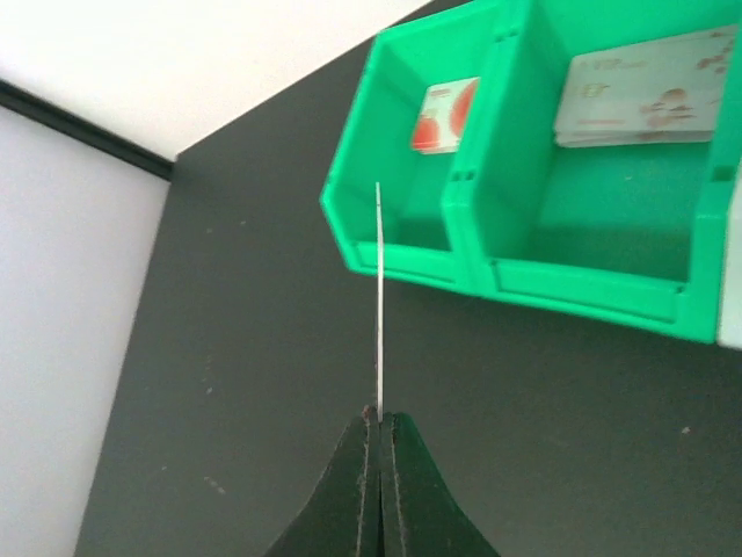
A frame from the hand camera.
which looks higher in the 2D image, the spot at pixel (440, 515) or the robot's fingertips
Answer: the robot's fingertips
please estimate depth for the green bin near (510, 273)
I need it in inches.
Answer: about 10.0 in
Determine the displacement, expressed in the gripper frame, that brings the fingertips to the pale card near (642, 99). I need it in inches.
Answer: right: 5.9 in, up: 2.1 in and forward: 8.1 in
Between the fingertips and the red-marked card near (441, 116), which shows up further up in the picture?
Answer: the red-marked card near (441, 116)
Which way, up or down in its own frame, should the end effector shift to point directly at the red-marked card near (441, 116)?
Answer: up
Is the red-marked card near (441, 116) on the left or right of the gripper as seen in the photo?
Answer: right
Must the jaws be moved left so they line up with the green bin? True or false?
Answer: false
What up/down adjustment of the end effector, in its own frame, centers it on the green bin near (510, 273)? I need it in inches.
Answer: down: 1.4 in
